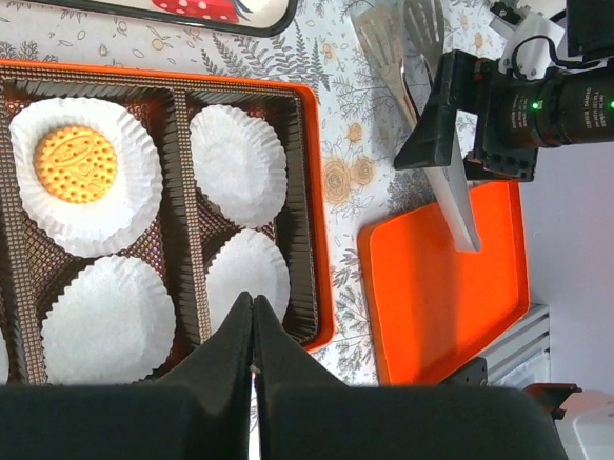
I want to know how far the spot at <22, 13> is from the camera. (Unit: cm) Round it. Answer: The spot at <22, 13> sits about 26 cm away.
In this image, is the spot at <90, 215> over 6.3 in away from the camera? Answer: yes
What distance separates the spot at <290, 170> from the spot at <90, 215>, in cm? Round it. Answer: Around 16 cm, point to point.
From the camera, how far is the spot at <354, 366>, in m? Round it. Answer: I'd estimate 0.46 m.
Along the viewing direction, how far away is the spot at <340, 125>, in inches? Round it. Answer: 18 in from the camera.
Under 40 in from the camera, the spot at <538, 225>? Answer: yes
